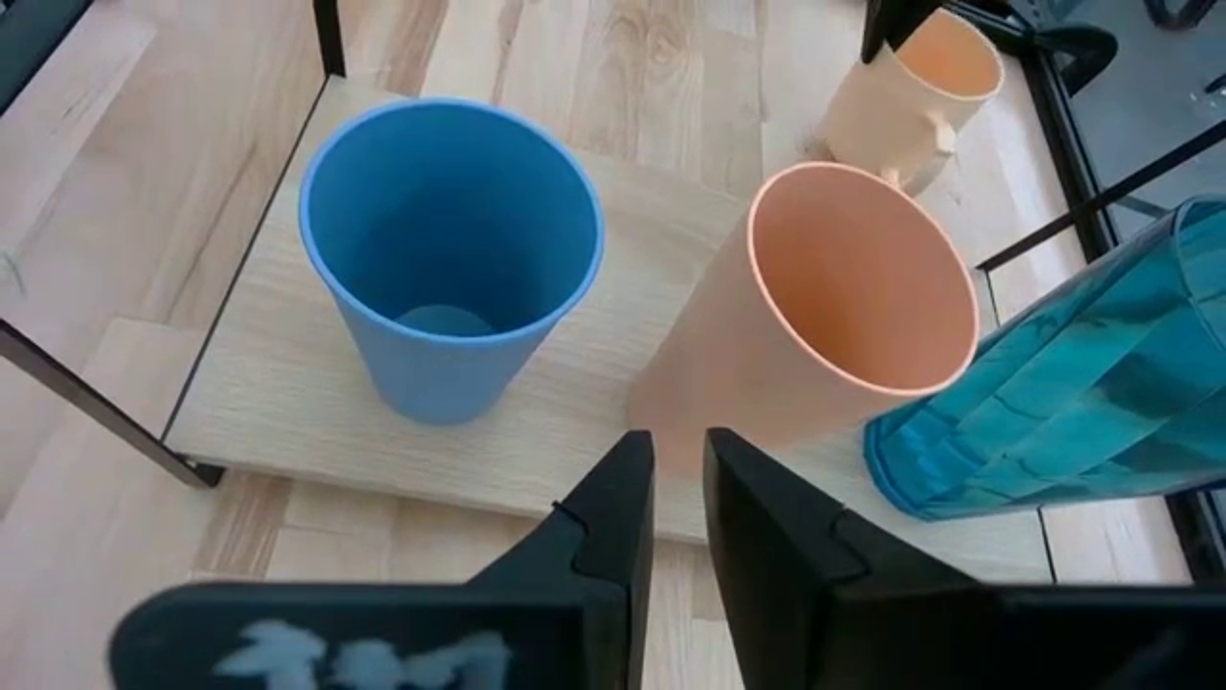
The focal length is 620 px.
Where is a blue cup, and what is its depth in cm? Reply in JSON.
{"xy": [453, 223], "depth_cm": 22.5}
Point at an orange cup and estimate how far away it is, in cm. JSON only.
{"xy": [824, 332], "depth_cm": 23.3}
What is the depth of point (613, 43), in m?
0.45
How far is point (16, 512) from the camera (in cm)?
23.1
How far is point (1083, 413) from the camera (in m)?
0.20
